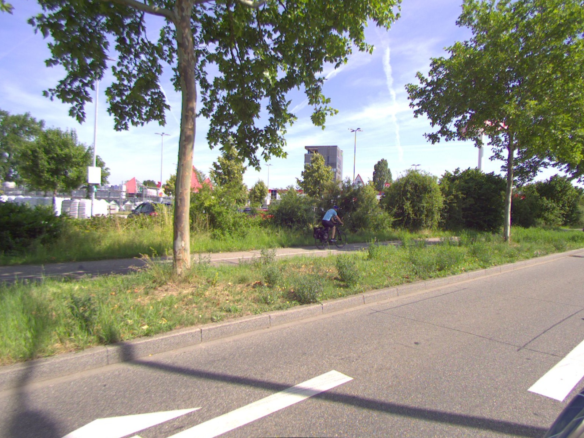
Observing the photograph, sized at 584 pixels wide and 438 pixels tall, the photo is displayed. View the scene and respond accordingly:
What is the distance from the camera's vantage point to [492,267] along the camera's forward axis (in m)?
9.58

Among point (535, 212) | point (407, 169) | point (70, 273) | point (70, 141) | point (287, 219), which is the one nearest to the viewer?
point (70, 273)

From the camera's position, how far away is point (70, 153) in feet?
92.0

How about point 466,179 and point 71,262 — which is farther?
point 466,179

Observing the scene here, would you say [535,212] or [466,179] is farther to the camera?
[535,212]

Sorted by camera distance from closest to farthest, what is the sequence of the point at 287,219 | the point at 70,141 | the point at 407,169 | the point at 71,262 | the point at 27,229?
the point at 71,262, the point at 27,229, the point at 287,219, the point at 407,169, the point at 70,141

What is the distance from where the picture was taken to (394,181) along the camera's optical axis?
2400cm

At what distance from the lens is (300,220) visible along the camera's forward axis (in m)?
17.9

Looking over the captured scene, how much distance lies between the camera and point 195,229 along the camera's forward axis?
14.7m

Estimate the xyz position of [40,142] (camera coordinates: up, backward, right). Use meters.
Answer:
(5.59, -27.71, -19.02)

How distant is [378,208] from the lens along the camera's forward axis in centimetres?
2456

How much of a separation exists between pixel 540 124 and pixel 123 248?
58.2 ft

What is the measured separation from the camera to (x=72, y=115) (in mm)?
7467

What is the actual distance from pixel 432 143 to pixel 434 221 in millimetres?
7671

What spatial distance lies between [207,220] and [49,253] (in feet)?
18.7

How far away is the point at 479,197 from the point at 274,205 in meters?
21.0

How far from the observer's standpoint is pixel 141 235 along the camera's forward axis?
40.9ft

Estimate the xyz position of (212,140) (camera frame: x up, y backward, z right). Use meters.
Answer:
(2.01, -9.66, -2.11)

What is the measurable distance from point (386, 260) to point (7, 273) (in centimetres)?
913

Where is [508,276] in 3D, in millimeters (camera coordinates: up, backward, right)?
(-1388, -9050, 5458)

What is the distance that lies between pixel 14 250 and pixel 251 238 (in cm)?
762

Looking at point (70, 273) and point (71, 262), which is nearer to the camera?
point (70, 273)

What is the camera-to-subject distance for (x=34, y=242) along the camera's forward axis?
35.3 feet
